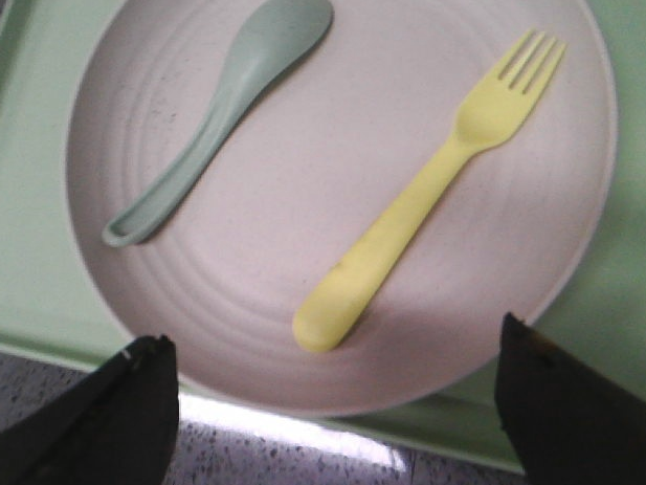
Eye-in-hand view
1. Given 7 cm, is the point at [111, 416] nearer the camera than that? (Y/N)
N.
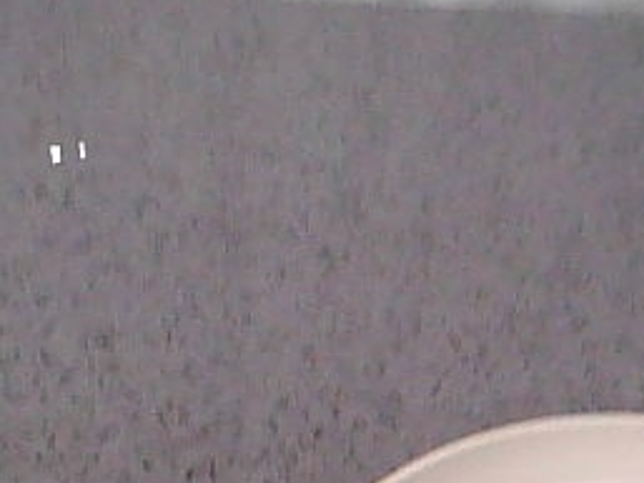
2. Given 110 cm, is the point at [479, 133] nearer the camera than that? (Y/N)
Y.
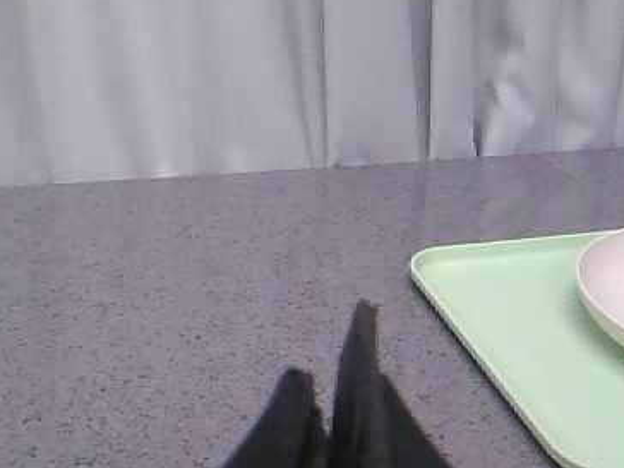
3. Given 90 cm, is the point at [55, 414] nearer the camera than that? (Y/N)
Y.
